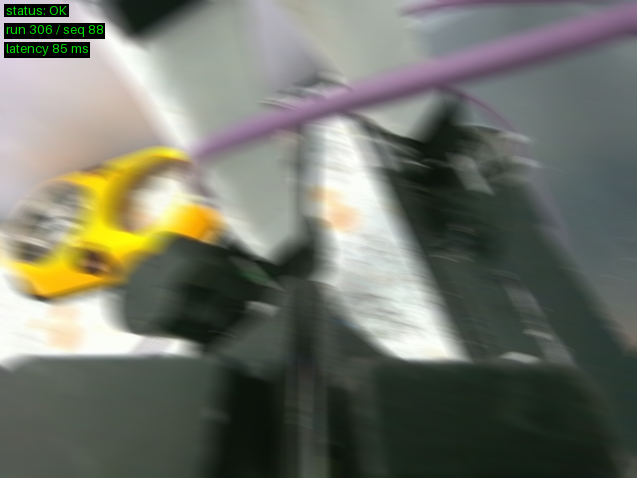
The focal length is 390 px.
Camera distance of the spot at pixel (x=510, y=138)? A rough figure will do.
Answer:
about 46cm
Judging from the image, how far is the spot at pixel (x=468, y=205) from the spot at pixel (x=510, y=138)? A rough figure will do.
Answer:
about 10cm
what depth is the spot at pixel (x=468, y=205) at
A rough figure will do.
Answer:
about 43cm
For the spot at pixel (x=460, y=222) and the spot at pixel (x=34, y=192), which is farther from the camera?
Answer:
the spot at pixel (x=34, y=192)
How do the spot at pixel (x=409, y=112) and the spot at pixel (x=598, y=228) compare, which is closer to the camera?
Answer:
the spot at pixel (x=409, y=112)
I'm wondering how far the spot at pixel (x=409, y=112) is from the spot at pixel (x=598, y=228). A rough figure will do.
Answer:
about 24cm
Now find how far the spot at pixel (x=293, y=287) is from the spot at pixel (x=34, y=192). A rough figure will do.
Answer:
about 74cm
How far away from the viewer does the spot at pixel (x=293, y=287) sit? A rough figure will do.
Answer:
about 13cm
